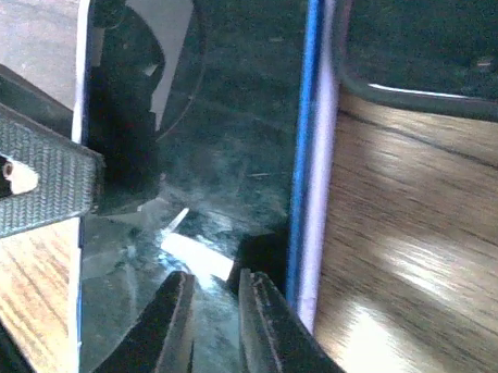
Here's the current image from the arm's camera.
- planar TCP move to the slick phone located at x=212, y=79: 0.1 centimeters left and 4.1 centimeters up
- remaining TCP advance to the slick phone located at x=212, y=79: 3.2 centimeters
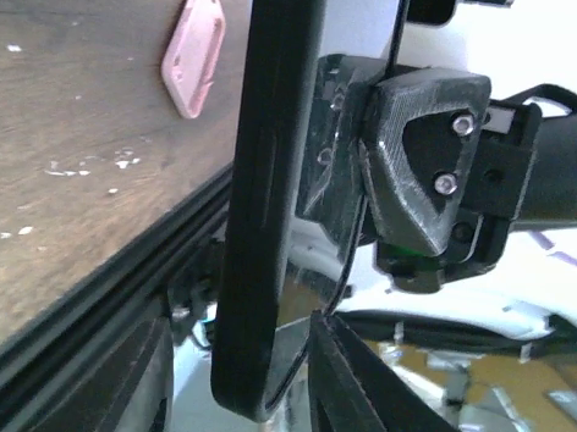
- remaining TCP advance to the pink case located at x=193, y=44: 43.1 centimeters
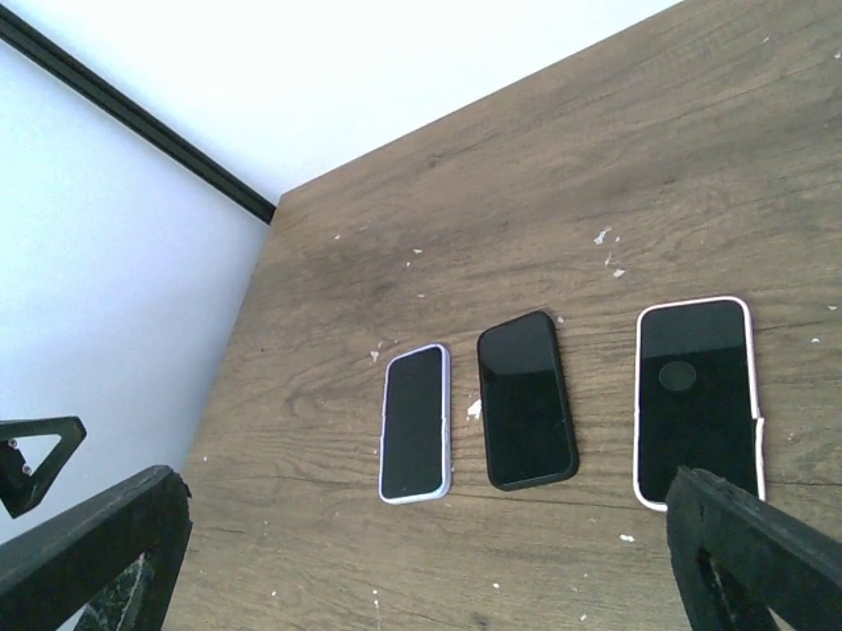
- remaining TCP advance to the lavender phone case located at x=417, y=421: 33.4 centimeters
